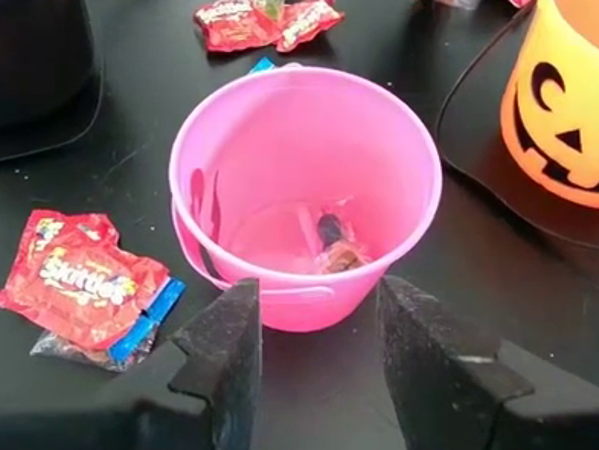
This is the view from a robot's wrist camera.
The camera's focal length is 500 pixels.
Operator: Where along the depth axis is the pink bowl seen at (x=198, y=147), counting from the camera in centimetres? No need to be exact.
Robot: 29 centimeters
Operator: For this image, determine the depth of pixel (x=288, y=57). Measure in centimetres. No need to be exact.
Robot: 48 centimeters
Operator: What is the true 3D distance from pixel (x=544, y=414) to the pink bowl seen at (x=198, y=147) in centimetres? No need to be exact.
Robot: 26 centimeters
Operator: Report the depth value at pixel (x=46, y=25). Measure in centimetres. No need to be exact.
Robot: 34 centimeters
